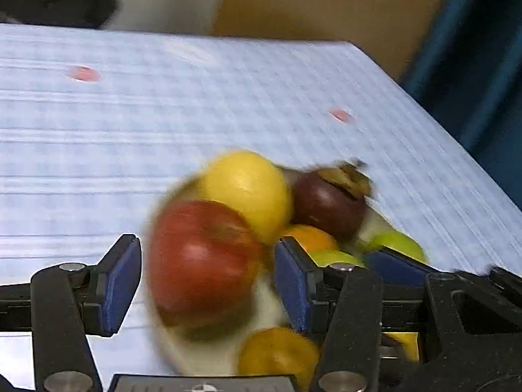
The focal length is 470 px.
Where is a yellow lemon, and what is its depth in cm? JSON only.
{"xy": [246, 182], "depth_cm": 26.8}
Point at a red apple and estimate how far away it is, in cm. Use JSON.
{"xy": [205, 253], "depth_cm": 21.0}
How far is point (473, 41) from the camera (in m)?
0.608
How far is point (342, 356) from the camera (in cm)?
6.6
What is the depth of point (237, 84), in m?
0.466
